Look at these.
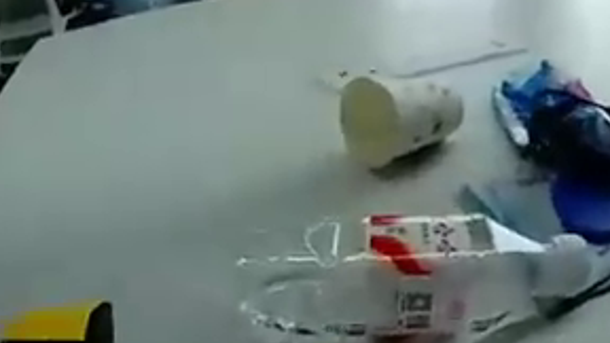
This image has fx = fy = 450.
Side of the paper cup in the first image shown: right.
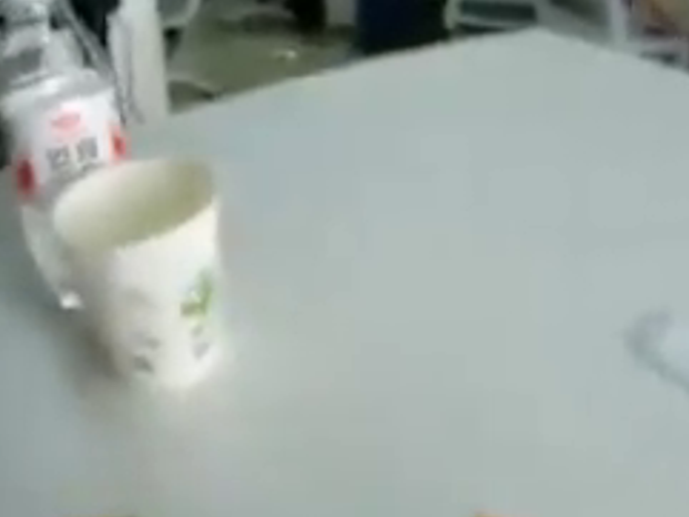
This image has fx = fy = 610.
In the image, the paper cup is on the left.
